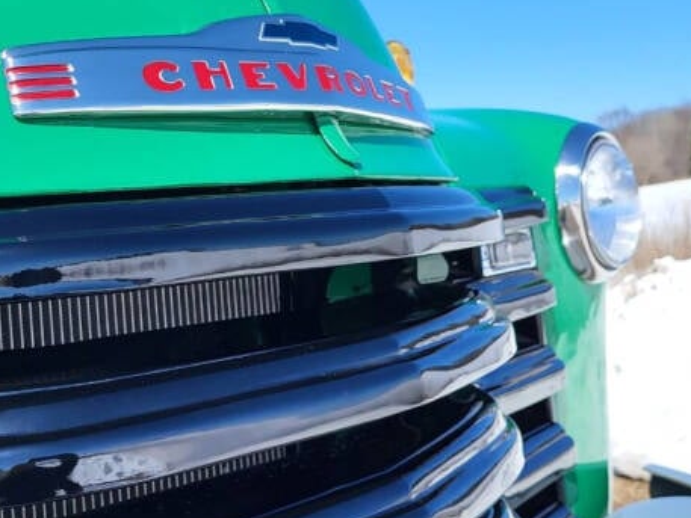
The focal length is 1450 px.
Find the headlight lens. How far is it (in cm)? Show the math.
Pixel: (598, 203)
Edge pixels: (588, 124), (604, 278)
Size in the image = sqrt((604 - 588)^2 + (278 - 124)^2) = 155 px
Real size: about 19.6 cm
Distance from the camera = focal length * real size / size in the image = 1450 * 19.6 / 155 = 183.4 cm
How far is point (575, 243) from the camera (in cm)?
181.5
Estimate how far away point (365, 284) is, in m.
1.28
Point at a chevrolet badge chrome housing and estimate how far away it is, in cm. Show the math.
Pixel: (213, 76)
Edge pixels: (5, 73), (419, 97)
Size in the image = sqrt((419 - 5)^2 + (97 - 73)^2) = 415 px
Real size: about 33.7 cm
Distance from the camera = focal length * real size / size in the image = 1450 * 33.7 / 415 = 117.7 cm
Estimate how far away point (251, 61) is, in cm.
119.3
